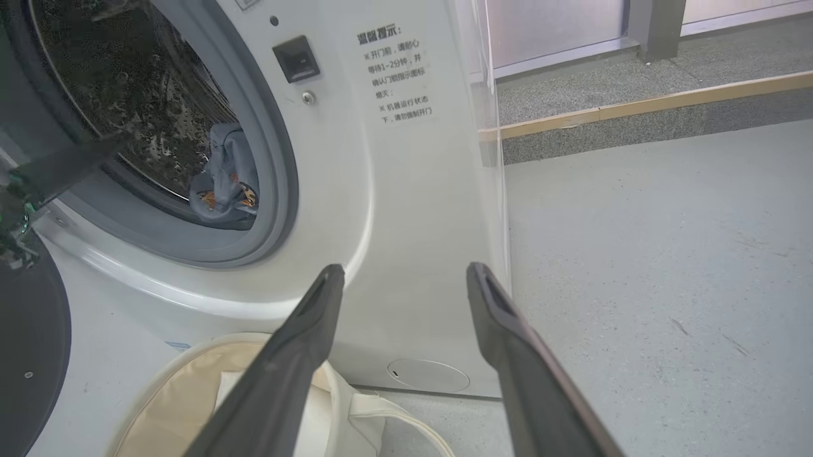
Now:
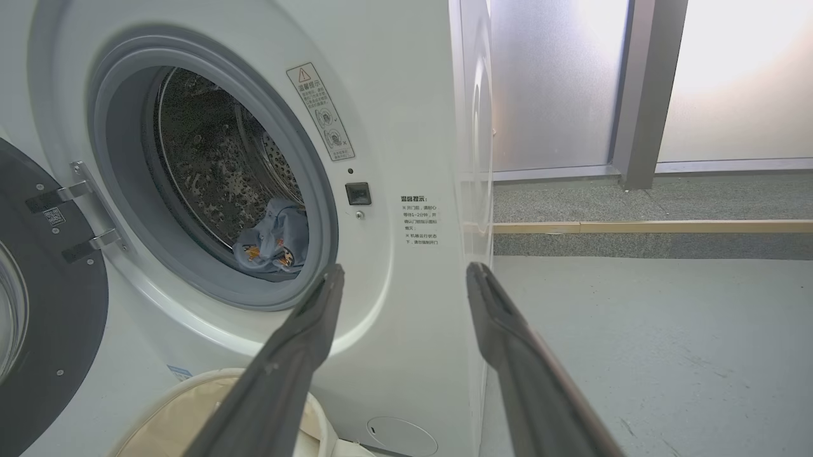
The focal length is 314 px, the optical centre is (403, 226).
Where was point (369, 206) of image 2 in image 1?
[318, 78]
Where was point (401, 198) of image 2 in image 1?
[359, 38]
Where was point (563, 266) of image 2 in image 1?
[584, 163]
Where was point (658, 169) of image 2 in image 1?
[683, 31]
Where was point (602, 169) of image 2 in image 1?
[616, 43]
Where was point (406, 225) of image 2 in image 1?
[377, 90]
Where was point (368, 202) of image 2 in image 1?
[315, 70]
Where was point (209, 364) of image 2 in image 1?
[206, 333]
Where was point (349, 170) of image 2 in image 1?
[272, 20]
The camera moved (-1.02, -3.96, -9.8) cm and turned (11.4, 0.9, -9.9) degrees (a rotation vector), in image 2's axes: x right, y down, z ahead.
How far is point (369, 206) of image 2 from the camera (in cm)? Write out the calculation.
In image 1: (318, 78)
Lens distortion: small
Corrected for the turn = (318, 78) rotated by (-11.4, -0.9, 9.9) degrees = (339, 136)
Parallax in y = 136 − 206 = -70 px
Pixels from centre = 136 − 226 = -90 px
Depth = (focal length × move down − pixels from centre × move ahead) ÷ parallax = (314 × (-3.96) − (-90) × (-9.8)) ÷ (-70) = (-1243.44 − 882) ÷ (-70) = -2125.44 ÷ (-70) = 30.4 cm
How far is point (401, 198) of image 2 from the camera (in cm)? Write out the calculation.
In image 1: (359, 38)
Lens distortion: small
Corrected for the turn = (359, 38) rotated by (-11.4, -0.9, 9.9) degrees = (383, 110)
Parallax in y = 110 − 198 = -88 px
Pixels from centre = 110 − 226 = -116 px
Depth = (focal length × move down − pixels from centre × move ahead) ÷ parallax = (314 × (-3.96) − (-116) × (-9.8)) ÷ (-88) = (-1243.44 − 1136.8) ÷ (-88) = -2380.24 ÷ (-88) = 27.0 cm
